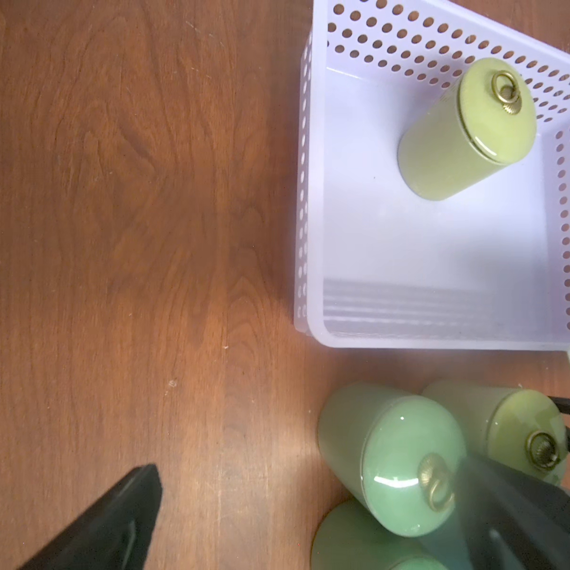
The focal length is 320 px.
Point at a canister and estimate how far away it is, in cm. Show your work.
Position in the image: (473, 135)
Edges: (436, 102), (501, 168)
Apparent size = √((501 − 436)² + (168 − 102)²) = 93 px
Physical size ≈ 7.4 cm
Distance from the camera = focal length × physical size ÷ apparent size = 320 × 7.4 ÷ 93 = 25.5 cm
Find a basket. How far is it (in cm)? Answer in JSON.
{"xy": [495, 268], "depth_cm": 34.8}
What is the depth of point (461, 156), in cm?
26.4
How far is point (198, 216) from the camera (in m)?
0.26
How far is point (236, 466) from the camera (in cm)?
24.7
